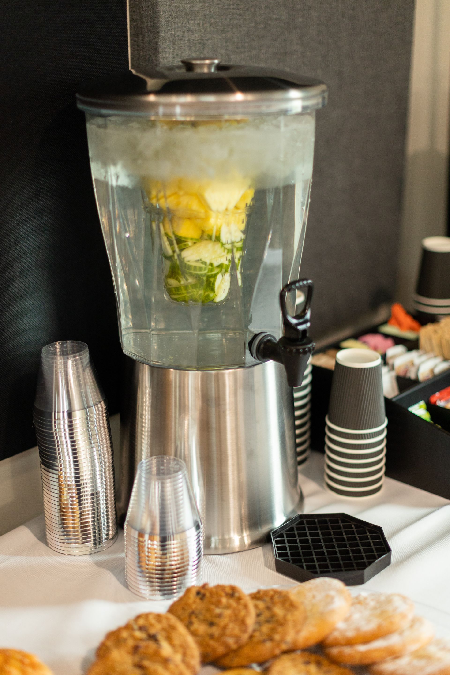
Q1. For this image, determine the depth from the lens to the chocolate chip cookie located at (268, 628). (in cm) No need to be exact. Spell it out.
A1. One hundred three centimetres.

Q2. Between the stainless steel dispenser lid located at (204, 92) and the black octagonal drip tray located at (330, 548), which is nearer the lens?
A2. The stainless steel dispenser lid.

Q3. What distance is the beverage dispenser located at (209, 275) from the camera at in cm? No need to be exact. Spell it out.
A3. One hundred thirteen centimetres.

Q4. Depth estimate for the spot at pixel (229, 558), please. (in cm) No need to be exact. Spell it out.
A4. One hundred nineteen centimetres.

